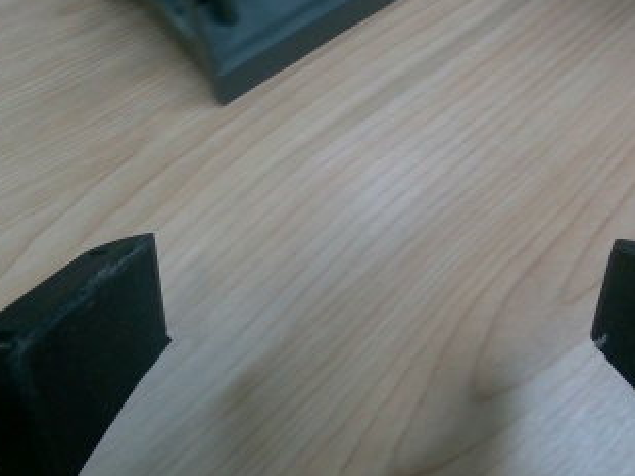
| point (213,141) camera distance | 16 centimetres |
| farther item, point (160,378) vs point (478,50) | point (478,50) |
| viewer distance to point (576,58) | 17 centimetres |
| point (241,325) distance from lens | 13 centimetres |
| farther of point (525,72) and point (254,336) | point (525,72) |
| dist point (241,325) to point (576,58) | 16 centimetres |
